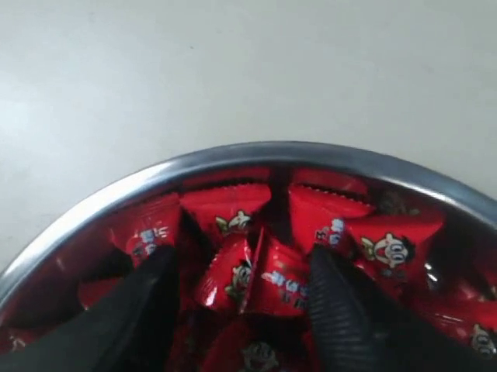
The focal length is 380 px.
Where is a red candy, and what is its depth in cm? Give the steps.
Pixel: (223, 211)
Endpoints: (224, 186), (231, 234)
Size in pixels = √((231 - 224)² + (234 - 186)²) = 49 px
Real size ≈ 1.7 cm
Distance from the camera = focal length · real size / size in pixels = 380 · 1.7 / 49 = 13.2 cm
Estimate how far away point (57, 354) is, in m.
0.062
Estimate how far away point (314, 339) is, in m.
0.116
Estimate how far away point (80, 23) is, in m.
0.182
